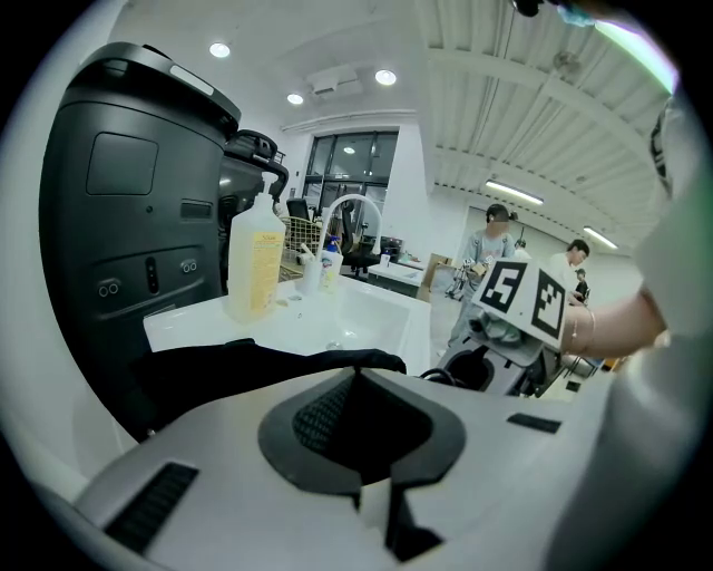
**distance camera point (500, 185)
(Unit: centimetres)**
About 233.2 cm.

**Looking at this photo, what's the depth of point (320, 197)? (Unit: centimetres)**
The depth is 557.8 cm.

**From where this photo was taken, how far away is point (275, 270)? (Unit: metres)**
Close to 0.348 m.

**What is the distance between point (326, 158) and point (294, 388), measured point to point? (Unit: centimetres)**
They're about 704.9 cm apart.

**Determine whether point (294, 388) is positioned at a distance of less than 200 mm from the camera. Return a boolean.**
true

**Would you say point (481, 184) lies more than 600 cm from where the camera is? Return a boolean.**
false

